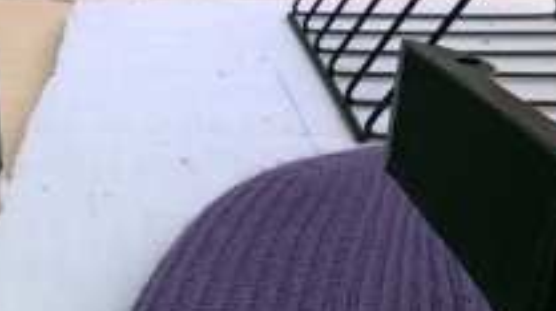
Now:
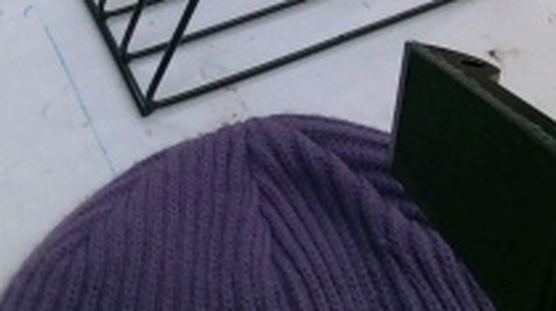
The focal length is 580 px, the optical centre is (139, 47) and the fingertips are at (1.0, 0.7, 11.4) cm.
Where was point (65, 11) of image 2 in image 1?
[296, 66]
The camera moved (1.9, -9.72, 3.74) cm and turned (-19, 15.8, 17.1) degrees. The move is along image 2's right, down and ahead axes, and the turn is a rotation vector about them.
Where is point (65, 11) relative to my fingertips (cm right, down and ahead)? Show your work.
Same point in image 1: (296, 66)
Lens distortion: small
With the camera's turn undone = (296, 66) rotated by (19, -15.8, -17.1) degrees = (106, -152)
Shift in y = -152 - 11 = -163 px
Pixels from centre = -152 - 47 = -199 px
Depth = (focal length * move down - pixels from centre * move ahead) / shift = (580 * (-9.72) - (-199) * 3.74) / (-163) = (-5637.6 - (-744.26)) / (-163) = -4893.34 / (-163) = 30.0 cm
Right of the camera = (x - centre x) * depth / focal length = (65 - 139) * 30.0 / 580 = -3.8 cm
Down from the camera = (y - centre y) * depth / focal length = (11 - 47) * 30.0 / 580 = -1.9 cm
Offset = (right, down, depth) - fingertips = (-3.8, -1.9, 30.0) - (1.0, 0.7, 11.4) = (-4.8, -2.6, 18.6) cm
If I closed now, would that point be between the fingertips? no
